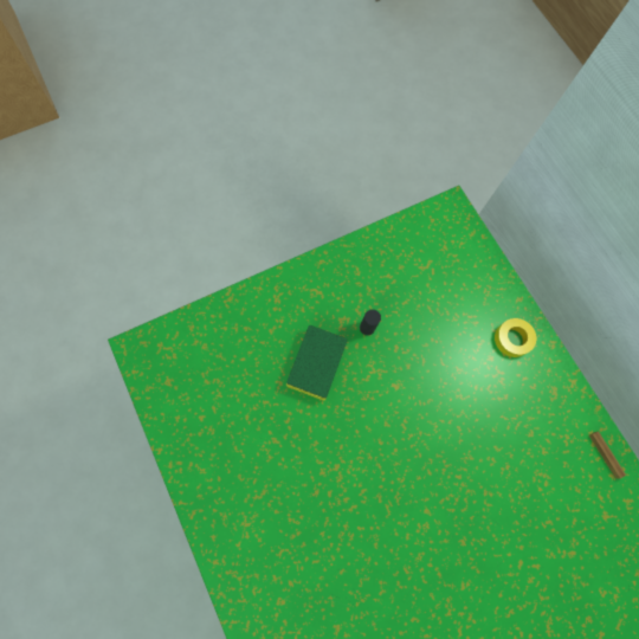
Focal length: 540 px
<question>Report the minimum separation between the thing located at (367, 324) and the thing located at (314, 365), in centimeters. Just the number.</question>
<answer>3.1</answer>
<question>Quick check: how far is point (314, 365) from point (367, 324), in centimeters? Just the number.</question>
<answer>10.0</answer>
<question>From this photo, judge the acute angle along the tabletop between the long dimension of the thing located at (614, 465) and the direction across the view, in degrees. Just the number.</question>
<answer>64</answer>
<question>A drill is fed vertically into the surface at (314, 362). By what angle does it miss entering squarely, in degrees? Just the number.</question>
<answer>0</answer>
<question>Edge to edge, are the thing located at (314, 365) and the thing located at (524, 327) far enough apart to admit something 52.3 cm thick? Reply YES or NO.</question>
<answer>NO</answer>
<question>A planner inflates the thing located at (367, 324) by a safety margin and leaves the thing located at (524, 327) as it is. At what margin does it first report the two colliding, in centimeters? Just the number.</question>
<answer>19.0</answer>
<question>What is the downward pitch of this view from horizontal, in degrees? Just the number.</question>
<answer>72</answer>
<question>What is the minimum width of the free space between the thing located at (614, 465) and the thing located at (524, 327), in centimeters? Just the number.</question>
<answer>14.9</answer>
